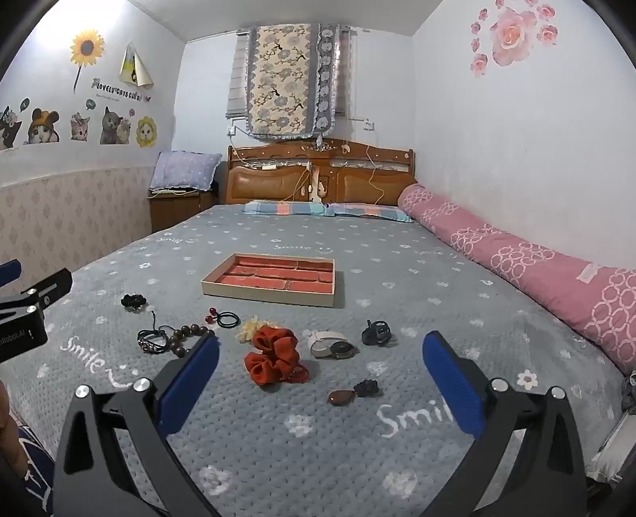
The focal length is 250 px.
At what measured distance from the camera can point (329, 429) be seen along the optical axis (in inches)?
9.78

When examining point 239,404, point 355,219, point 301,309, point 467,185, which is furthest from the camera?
point 355,219

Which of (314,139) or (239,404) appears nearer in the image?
(239,404)

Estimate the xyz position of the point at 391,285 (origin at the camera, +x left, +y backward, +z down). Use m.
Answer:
(-0.211, -0.682, 0.076)

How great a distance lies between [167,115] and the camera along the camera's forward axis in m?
1.890

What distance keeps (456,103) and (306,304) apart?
1.757m

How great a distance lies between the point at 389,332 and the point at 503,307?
395mm

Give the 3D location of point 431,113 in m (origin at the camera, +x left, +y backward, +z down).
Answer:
(-0.985, -1.708, -1.267)

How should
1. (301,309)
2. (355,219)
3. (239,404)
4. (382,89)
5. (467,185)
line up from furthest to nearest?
1. (382,89)
2. (355,219)
3. (467,185)
4. (301,309)
5. (239,404)

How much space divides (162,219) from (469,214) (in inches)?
95.95

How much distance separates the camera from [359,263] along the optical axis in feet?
2.784

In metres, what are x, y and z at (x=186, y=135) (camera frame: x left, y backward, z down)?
(1.378, -2.089, -1.297)

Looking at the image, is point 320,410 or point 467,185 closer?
point 320,410

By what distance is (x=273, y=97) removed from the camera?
192.0 cm

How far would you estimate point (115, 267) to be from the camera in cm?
65.8

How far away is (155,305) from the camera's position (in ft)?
1.595

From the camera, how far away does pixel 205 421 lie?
23.7 cm

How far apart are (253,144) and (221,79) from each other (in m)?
0.874

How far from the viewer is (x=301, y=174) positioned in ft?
6.899

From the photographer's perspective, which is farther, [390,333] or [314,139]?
[314,139]

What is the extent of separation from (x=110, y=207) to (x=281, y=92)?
1796 millimetres

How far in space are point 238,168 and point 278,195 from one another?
507 mm

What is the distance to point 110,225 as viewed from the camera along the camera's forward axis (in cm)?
140.2
